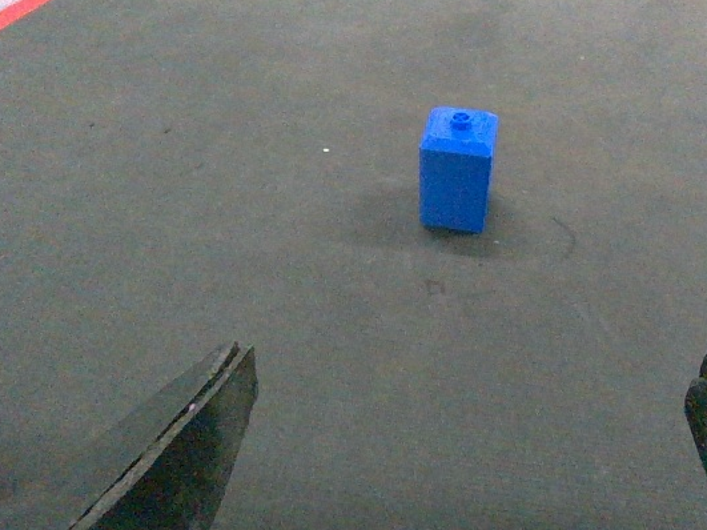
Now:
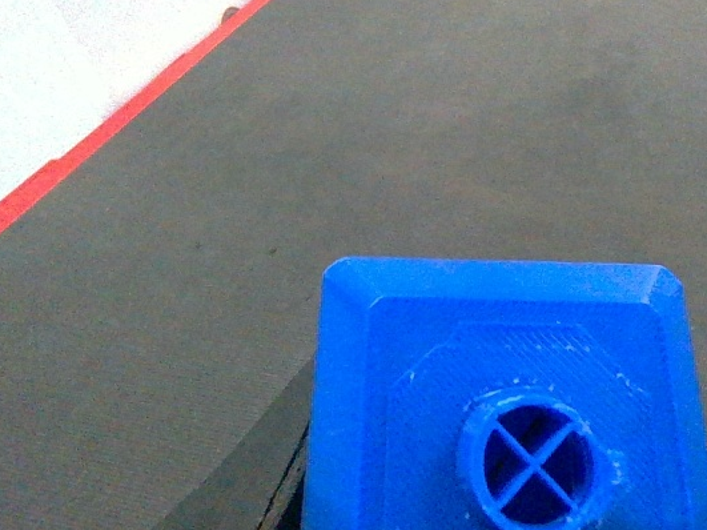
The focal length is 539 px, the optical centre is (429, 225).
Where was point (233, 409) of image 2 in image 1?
[122, 245]
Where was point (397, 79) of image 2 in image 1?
[299, 2]
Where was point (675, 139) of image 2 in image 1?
[536, 63]
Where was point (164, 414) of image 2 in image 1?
[54, 250]
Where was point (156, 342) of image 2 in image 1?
[47, 197]
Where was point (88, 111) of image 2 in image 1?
out of view
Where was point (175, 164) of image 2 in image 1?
[69, 58]
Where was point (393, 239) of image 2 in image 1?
[282, 124]
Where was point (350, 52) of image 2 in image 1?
out of view
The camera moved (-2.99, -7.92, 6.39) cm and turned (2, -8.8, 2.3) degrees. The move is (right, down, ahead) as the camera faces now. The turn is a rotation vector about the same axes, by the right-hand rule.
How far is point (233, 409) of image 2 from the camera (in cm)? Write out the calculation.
Same point in image 1: (122, 245)
Lens distortion: small
Corrected for the turn = (122, 245) rotated by (-2, 8.8, -2.3) degrees = (224, 272)
Shift in y = 272 - 409 = -137 px
Pixels from centre = 272 - 225 = 47 px
Depth = (focal length × move down - pixels from centre × move ahead) / shift = (539 × (-7.92) - 47 × 6.39) / (-137) = (-4268.88 - 300.33) / (-137) = -4569.21 / (-137) = 33.4 cm
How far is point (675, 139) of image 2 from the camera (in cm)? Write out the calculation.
Same point in image 1: (536, 63)
Lens distortion: small
Corrected for the turn = (536, 63) rotated by (-2, 8.8, -2.3) degrees = (617, 71)
Shift in y = 71 - 139 = -68 px
Pixels from centre = 71 - 225 = -154 px
Depth = (focal length × move down - pixels from centre × move ahead) / shift = (539 × (-7.92) - (-154) × 6.39) / (-68) = (-4268.88 - (-984.06)) / (-68) = -3284.82 / (-68) = 48.3 cm
